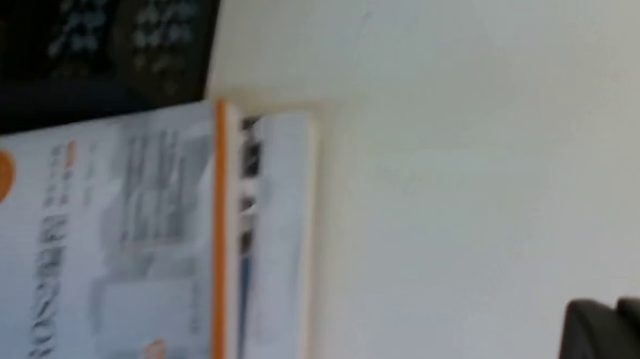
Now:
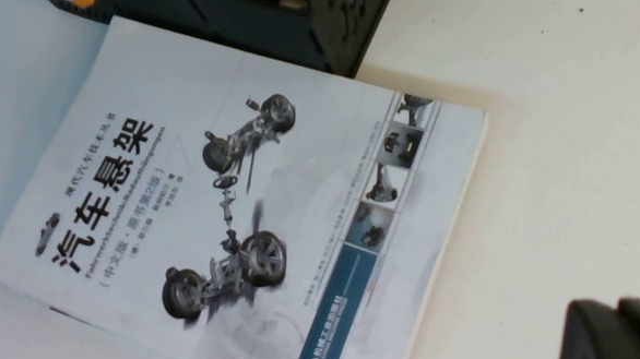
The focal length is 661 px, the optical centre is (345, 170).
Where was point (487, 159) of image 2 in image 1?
[330, 150]
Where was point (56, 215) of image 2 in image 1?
out of view
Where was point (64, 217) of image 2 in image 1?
out of view
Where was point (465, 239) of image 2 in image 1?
[330, 221]
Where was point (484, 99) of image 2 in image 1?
[314, 104]
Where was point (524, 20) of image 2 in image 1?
[328, 31]
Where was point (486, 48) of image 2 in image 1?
[304, 63]
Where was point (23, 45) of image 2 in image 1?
out of view
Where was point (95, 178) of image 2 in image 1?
out of view
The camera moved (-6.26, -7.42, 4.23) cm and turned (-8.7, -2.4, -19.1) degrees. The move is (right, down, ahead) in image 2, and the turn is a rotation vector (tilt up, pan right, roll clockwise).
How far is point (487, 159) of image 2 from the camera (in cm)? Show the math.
Match in image 1: (330, 150)
Lens distortion: small
With the camera's turn undone = (330, 150) rotated by (8.7, 2.4, 19.1) degrees = (382, 51)
Shift in y = 51 - 159 = -108 px
Pixels from centre = 51 - 170 = -119 px
Depth = (focal length * move down - pixels from centre * move ahead) / shift = (661 * (-7.42) - (-119) * 4.23) / (-108) = (-4904.62 - (-503.37)) / (-108) = -4401.25 / (-108) = 40.8 cm
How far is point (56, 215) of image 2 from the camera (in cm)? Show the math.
Match in image 1: out of view, so can't triangulate
Depth by eye ≈ 44.4 cm
